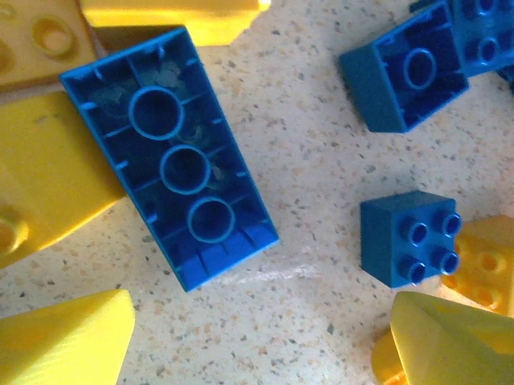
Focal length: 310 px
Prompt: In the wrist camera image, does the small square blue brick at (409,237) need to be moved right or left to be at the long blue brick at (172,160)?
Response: left

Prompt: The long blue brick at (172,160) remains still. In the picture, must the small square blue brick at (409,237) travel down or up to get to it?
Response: up

